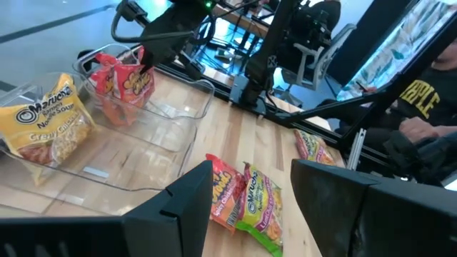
1. If a vertical line is drawn on the image halfway between the yellow Creamy Chicken packet located at (46, 126) and the green packet located at (260, 204), is the green packet located at (260, 204) to its left or right?
right
2. Would a rule saying the gripper must be to the right of the green packet located at (260, 204), in the camera's view, be satisfied?
no
3. To push the yellow Creamy Chicken packet located at (46, 126) off the farther of the photo's left and right edges, which side of it do I poke, right or left?
left
